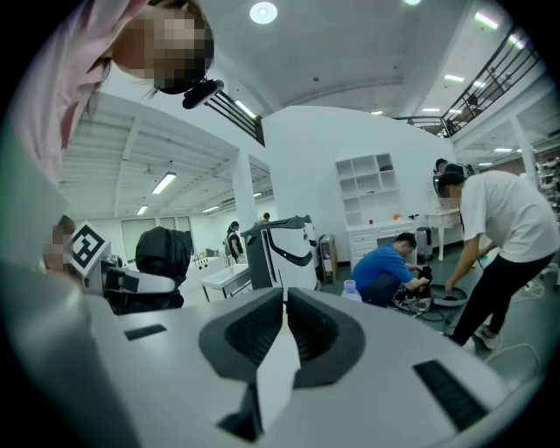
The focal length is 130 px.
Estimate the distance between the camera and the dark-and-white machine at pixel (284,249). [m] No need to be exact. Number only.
1.2
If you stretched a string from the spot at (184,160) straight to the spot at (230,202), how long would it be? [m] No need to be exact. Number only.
3.1
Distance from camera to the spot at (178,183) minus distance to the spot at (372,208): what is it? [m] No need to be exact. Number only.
1.0
